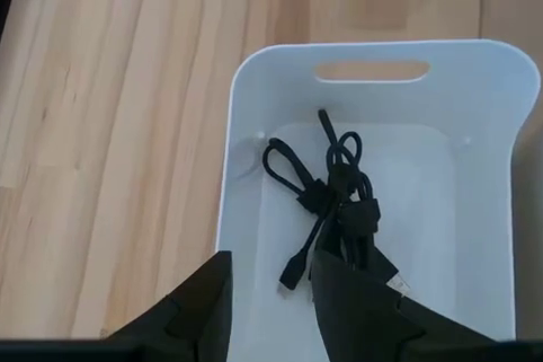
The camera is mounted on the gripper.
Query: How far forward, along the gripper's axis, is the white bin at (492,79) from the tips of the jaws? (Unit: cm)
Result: 8.9 centimetres.
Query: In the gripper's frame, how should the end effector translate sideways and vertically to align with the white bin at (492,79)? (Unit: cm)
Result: 11.1 centimetres to the right; 5.3 centimetres up.
